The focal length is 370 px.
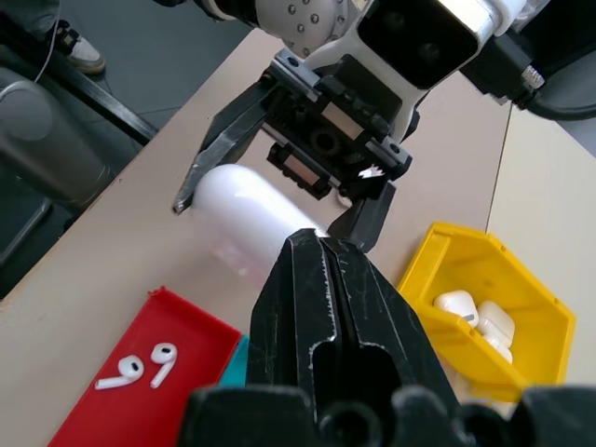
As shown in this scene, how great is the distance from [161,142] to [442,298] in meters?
0.31

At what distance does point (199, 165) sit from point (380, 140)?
75 millimetres

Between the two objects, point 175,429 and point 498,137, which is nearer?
point 175,429

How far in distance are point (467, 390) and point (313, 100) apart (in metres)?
0.33

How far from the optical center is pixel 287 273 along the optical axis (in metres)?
0.07

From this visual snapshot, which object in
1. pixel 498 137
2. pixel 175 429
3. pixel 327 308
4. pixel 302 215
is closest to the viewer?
pixel 327 308

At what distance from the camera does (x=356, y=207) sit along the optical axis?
6.51 inches

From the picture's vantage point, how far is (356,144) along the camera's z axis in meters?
0.16

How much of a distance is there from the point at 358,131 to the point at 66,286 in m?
0.23

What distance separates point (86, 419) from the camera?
0.787 feet

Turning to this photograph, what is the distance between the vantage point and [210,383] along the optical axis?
0.28 meters

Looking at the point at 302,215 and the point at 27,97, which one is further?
the point at 27,97

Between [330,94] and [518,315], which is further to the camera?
[518,315]

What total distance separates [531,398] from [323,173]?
0.14m

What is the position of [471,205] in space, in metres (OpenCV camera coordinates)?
(0.230, -0.023, 0.476)

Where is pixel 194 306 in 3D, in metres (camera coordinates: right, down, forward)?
(-0.074, 0.062, 0.273)

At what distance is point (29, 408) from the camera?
9.11 inches

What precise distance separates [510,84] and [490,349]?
9.26 inches

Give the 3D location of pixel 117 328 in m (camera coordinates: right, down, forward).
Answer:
(-0.128, 0.076, 0.266)

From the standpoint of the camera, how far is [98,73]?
3.297 ft

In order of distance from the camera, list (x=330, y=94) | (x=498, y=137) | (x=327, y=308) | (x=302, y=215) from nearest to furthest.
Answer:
(x=327, y=308)
(x=302, y=215)
(x=330, y=94)
(x=498, y=137)

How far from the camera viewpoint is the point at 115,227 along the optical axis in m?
0.28

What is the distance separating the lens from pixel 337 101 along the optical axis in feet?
0.49
